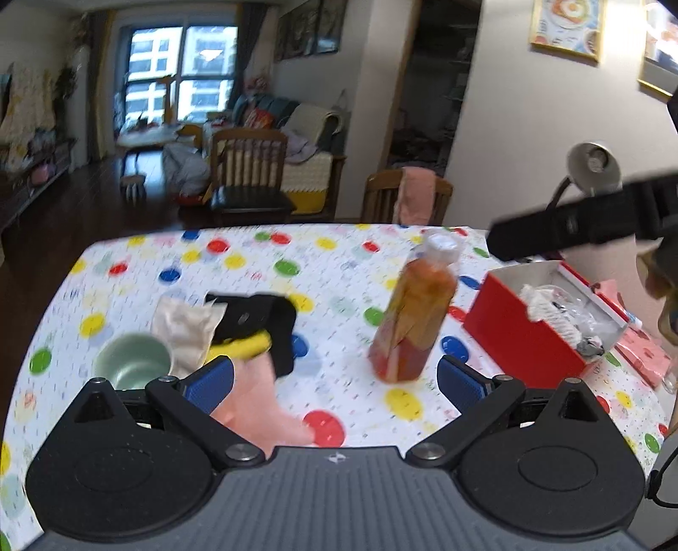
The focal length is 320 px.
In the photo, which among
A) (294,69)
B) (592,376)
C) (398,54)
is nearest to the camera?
(592,376)

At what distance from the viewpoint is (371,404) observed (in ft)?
1.13

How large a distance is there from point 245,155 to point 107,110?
349.7 centimetres

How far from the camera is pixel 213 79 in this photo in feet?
12.15

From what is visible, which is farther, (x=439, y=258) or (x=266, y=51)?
(x=266, y=51)

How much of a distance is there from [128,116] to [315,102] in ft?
10.34

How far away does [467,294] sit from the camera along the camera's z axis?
57.2 centimetres

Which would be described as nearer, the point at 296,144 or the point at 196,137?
the point at 296,144

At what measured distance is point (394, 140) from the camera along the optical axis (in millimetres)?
3498

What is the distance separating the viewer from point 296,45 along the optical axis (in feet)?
8.95

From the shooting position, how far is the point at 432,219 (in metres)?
1.38

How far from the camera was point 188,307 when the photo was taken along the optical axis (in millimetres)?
353

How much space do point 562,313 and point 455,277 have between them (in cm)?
32.5

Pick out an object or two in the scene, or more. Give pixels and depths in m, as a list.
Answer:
- pink cloth [259,403]: 0.244 m
- black cloth [271,326]: 0.385 m
- beige cloth [187,331]: 0.330 m
- red box [541,326]: 0.352 m
- green cup [134,365]: 0.285 m
- yellow roll [242,346]: 0.349 m

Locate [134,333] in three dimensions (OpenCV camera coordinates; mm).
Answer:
(-204, 51, 272)

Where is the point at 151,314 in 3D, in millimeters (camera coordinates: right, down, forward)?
(-263, 45, 396)

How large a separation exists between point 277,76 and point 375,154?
2.29 meters

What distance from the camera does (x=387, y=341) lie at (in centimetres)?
35.2
